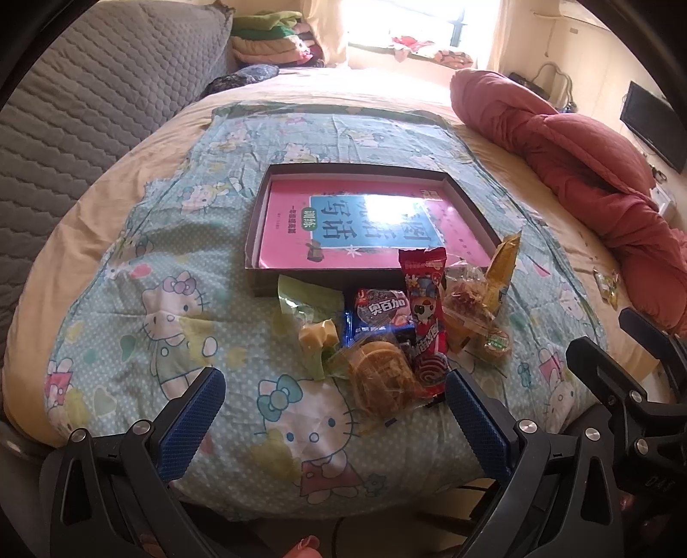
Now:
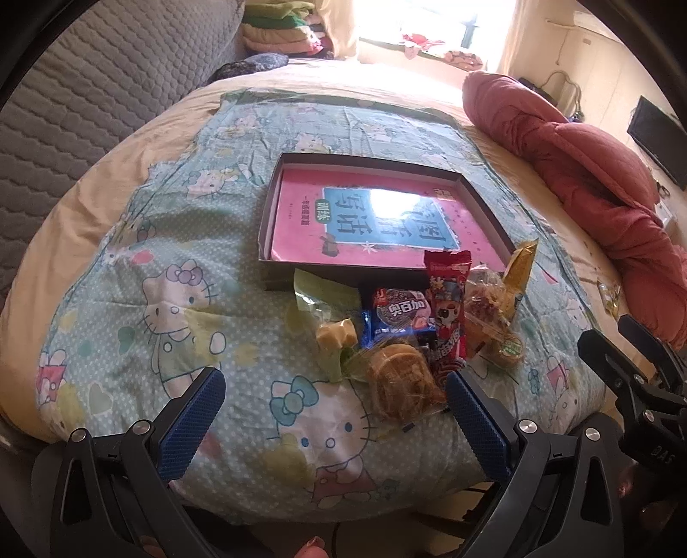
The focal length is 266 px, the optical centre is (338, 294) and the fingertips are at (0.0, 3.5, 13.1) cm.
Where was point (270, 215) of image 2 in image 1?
[258, 226]
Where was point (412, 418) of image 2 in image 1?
[393, 413]
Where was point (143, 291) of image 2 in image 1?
[142, 302]
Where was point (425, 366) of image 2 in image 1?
[404, 362]
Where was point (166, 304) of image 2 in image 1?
[163, 313]
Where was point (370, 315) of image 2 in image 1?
[351, 315]
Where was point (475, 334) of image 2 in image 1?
[458, 329]
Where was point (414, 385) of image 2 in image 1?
[393, 380]
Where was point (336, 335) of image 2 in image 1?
[317, 335]
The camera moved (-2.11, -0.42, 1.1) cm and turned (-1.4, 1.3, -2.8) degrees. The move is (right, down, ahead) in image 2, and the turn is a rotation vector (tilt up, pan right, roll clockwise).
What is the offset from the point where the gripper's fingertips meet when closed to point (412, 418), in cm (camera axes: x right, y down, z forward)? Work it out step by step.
Match in image 1: (393, 413)
Lens distortion: too large to triangulate
Estimated depth ≈ 17.1 cm
Right of the camera ≈ 5.3 cm
Down from the camera ≈ 8.9 cm
From the fingertips = (right, down, depth) − fingertips = (5.3, 8.9, 17.1) − (0.0, 3.5, 13.1) = (5.3, 5.4, 4.0) cm
Between the fingers? no
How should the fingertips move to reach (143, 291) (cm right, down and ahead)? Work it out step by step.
Match in image 1: (142, 302)
Lens distortion: too large to triangulate
Estimated depth ≈ 20.6 cm
Right of the camera ≈ -18.8 cm
Down from the camera ≈ -0.3 cm
From the fingertips = (right, down, depth) − fingertips = (-18.8, -0.3, 20.6) − (0.0, 3.5, 13.1) = (-18.8, -3.8, 7.5) cm
Between the fingers? no
